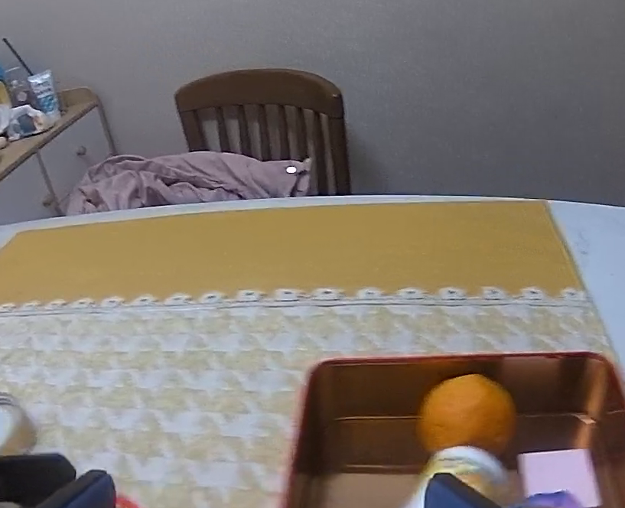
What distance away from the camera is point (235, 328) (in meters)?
0.47

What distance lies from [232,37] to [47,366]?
38.22 inches

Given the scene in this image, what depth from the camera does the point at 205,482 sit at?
0.34 meters

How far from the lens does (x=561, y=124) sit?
4.017ft

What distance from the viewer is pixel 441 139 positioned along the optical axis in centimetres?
129.1

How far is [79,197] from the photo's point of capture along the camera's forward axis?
1127 mm

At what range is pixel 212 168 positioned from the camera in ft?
3.81

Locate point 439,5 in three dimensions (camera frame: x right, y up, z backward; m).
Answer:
(0.277, 0.544, -1.134)

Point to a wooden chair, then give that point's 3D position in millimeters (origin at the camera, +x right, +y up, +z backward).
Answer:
(261, 128), at (-113, 290, -1284)

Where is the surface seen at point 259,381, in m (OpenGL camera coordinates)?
(-0.039, -0.094, -0.414)

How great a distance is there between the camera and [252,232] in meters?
0.61

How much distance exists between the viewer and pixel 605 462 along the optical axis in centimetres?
29.4

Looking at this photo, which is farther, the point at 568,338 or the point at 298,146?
the point at 298,146

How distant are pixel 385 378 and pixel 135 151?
1.23 metres

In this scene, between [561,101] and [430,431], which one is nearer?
[430,431]

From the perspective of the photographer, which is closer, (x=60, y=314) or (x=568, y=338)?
(x=568, y=338)

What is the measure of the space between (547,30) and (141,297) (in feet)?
3.45

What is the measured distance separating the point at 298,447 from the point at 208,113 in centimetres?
113.9
